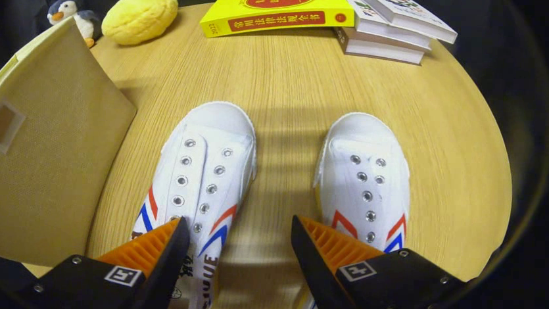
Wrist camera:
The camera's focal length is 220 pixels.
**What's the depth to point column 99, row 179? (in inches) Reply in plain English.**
From where the picture was taken, point column 99, row 179 is about 7.1 in away.

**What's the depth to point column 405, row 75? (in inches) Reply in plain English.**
From where the picture was taken, point column 405, row 75 is about 11.0 in away.

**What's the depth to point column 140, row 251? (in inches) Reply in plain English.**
From where the picture was taken, point column 140, row 251 is about 3.5 in away.

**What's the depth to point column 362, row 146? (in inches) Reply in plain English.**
From where the picture was taken, point column 362, row 146 is about 6.5 in away.

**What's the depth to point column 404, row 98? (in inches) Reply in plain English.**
From where the picture was taken, point column 404, row 98 is about 10.1 in away.

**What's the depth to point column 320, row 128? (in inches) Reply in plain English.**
From where the picture was taken, point column 320, row 128 is about 9.2 in away.

